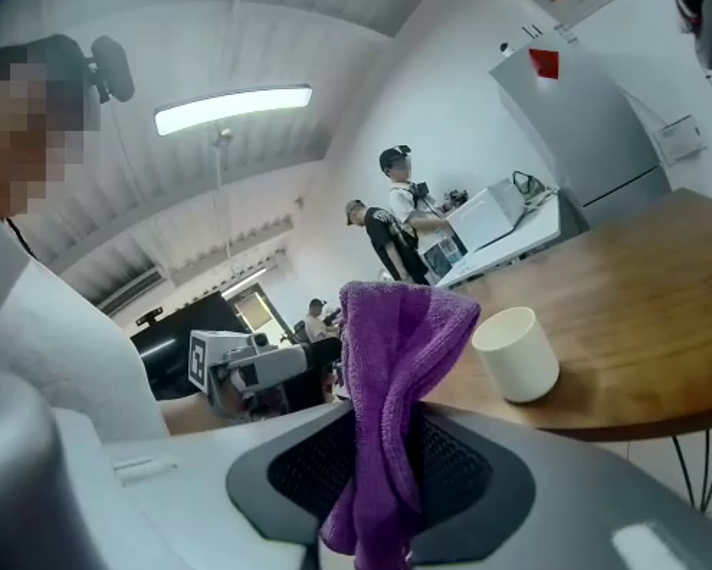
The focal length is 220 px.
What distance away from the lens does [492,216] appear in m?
0.993

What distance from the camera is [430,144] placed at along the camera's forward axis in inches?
75.13

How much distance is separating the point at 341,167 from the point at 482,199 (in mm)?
2491

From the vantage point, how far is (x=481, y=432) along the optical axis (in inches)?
2.22

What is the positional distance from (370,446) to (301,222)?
484.4cm

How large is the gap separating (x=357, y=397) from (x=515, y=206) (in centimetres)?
142.1

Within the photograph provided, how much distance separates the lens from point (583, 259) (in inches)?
13.51

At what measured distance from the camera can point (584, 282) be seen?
11.26 inches

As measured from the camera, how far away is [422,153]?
6.631ft

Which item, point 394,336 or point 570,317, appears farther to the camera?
point 570,317

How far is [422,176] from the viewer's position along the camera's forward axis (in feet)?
7.073

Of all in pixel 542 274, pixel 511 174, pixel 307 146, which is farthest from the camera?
pixel 307 146

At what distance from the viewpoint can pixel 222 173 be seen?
2374mm

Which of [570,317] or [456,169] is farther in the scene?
[456,169]

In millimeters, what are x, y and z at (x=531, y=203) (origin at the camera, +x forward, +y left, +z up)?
(1149, -1168, 579)

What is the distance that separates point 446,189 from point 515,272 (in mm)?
1784

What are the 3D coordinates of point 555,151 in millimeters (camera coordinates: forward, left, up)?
(749, -1001, 721)
